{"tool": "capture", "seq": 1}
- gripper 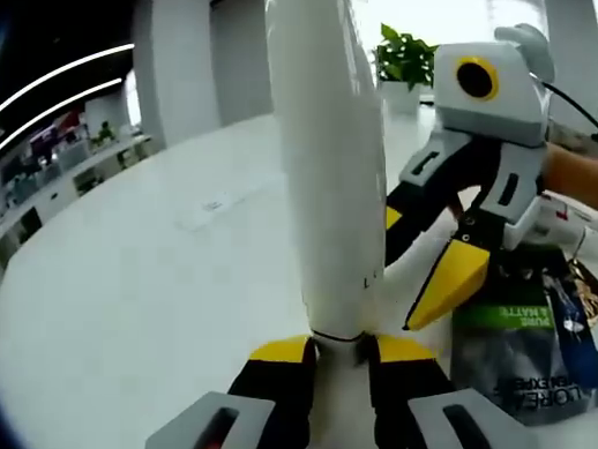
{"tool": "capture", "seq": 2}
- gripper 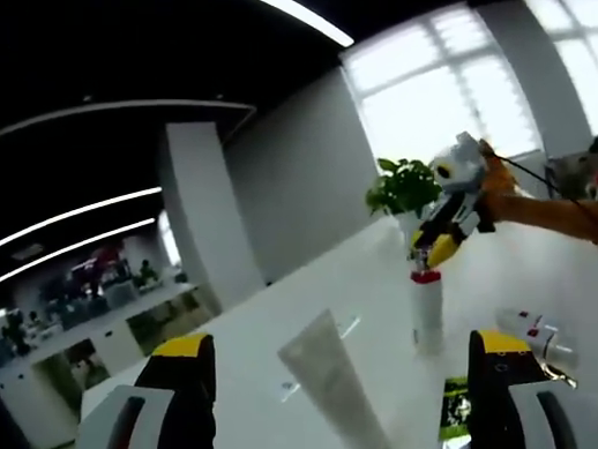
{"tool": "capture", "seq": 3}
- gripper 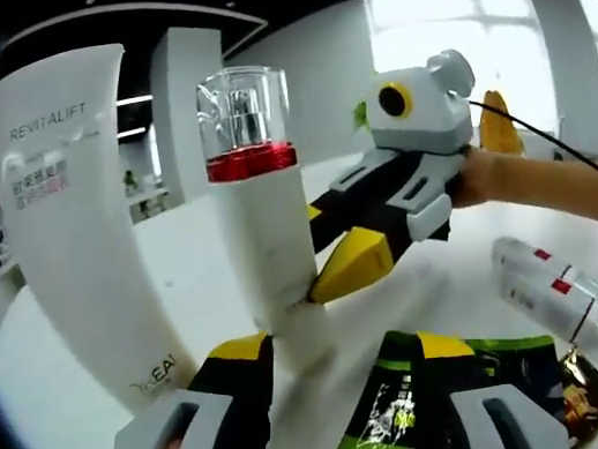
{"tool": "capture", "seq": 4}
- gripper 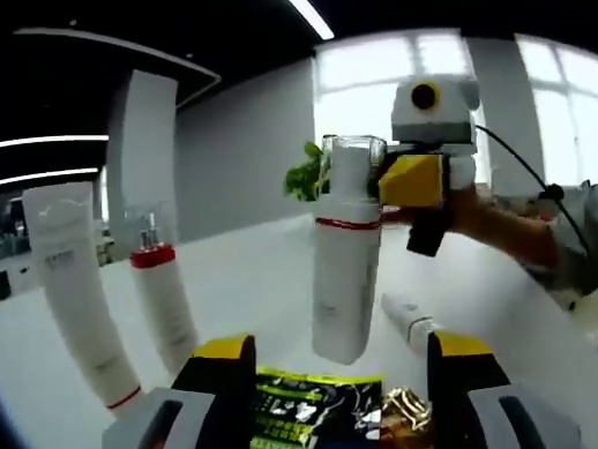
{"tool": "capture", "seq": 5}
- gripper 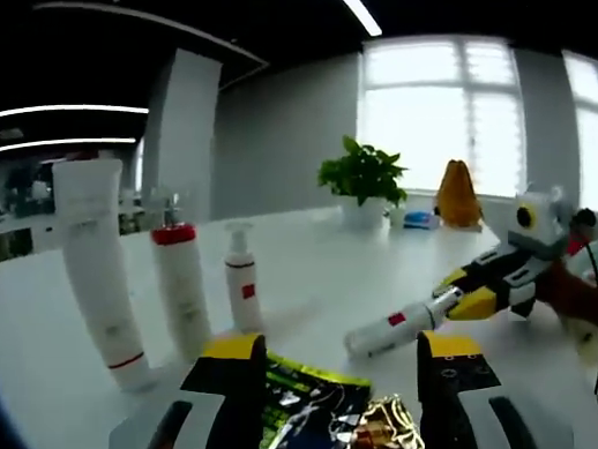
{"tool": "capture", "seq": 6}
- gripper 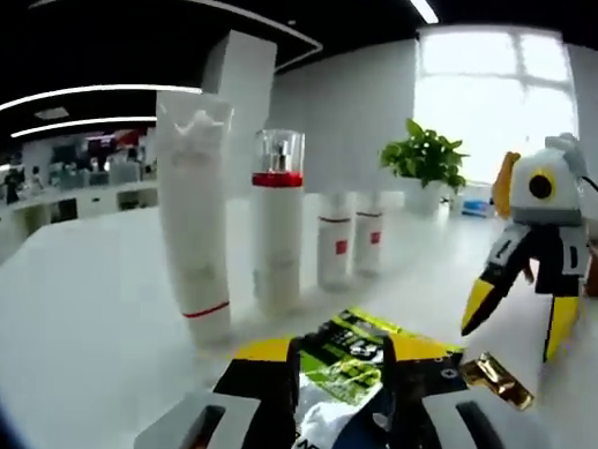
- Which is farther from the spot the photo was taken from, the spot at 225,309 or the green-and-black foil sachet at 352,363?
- the spot at 225,309
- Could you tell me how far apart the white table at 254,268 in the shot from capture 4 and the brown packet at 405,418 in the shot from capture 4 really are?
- around 48.8 cm
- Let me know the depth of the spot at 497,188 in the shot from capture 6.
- around 93.8 cm
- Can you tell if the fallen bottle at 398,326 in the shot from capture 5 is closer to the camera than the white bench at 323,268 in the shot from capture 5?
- yes
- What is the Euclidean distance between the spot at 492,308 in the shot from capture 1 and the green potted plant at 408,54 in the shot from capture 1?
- around 92.1 cm
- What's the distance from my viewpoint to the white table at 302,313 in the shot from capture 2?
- around 67.4 cm
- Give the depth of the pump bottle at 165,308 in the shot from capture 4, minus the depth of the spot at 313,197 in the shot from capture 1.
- 10.2 cm
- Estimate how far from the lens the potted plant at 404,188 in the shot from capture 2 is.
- around 94.0 cm
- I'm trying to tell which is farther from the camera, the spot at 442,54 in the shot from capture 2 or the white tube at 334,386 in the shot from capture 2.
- the spot at 442,54 in the shot from capture 2
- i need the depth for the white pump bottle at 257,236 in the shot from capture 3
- around 10.6 cm
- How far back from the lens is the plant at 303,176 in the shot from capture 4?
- around 102.2 cm
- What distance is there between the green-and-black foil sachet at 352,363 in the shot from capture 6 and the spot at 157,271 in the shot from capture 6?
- around 28.0 cm
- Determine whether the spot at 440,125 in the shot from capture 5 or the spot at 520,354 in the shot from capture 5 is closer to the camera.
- the spot at 520,354 in the shot from capture 5
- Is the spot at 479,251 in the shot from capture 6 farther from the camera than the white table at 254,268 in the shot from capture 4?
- no
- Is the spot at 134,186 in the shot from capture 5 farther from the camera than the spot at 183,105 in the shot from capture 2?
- yes
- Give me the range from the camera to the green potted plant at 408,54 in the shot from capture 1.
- around 67.4 cm
